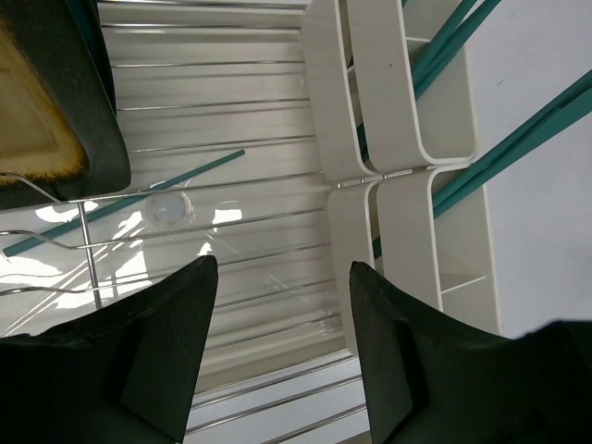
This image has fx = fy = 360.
Please determine whether the point at (x=232, y=333) is closer to the camera than the point at (x=521, y=283).
[A] Yes [B] No
A
Give me the depth of the point at (x=199, y=431).
[A] 1.585 m [B] 0.318 m [C] 0.543 m [D] 0.928 m
B
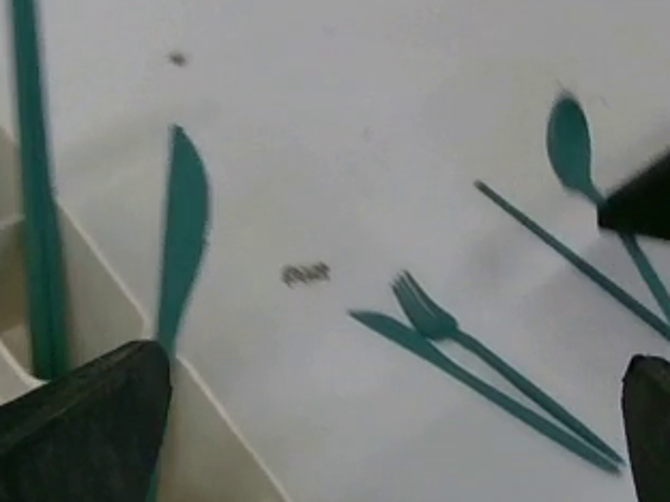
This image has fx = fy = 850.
Please determine whether the point at (x=473, y=419) is closer to the camera than the point at (x=196, y=168).
[A] Yes [B] No
B
Give me the depth of the point at (x=475, y=359).
[A] 2.064 m [B] 0.508 m [C] 1.293 m [D] 0.810 m
B
